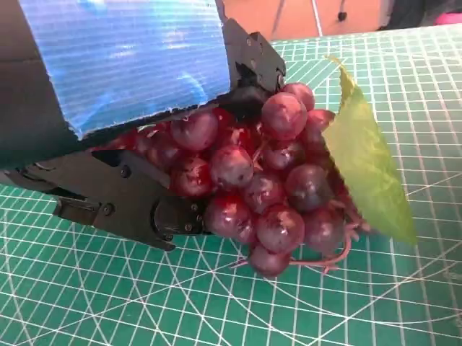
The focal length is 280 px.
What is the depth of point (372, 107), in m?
0.187
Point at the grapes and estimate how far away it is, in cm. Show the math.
Location: (266, 179)
Opposite edges: (246, 200), (280, 181)
Span in the image = √((280 − 246)² + (200 − 181)²) = 39 px
True span ≈ 1.5 cm
Distance = focal length × true span / span in the image = 280 × 1.5 / 39 = 10.8 cm
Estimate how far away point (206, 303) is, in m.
0.126
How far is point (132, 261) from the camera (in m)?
0.148
